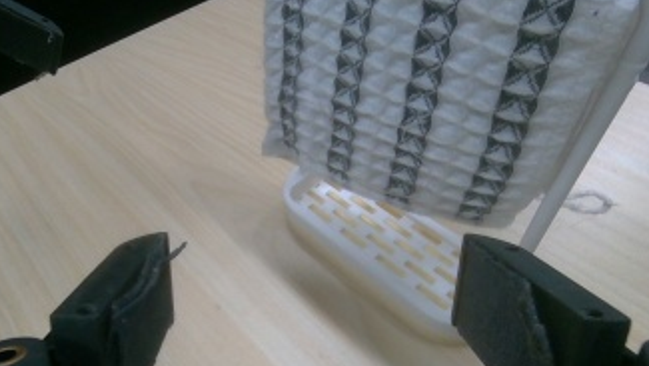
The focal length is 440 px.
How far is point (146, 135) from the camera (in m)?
0.406
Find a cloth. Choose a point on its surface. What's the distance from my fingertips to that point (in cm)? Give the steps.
Where the fingertips would meet: pixel (307, 255), depth ~ 11.2 cm
Cloth: pixel (434, 85), depth ~ 16.5 cm
Forward = object depth - fingertip depth = 16.5 - 11.2 = 5.3 cm
Right of the fingertips ~ 5.3 cm
Down from the fingertips ~ -6.2 cm
Total distance = sqrt(forward**2 + right**2 + down**2) = sqrt(5.3**2 + 5.3**2 + (-6.2)**2) = 9.7 cm
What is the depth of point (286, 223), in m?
0.320
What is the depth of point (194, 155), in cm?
38.1
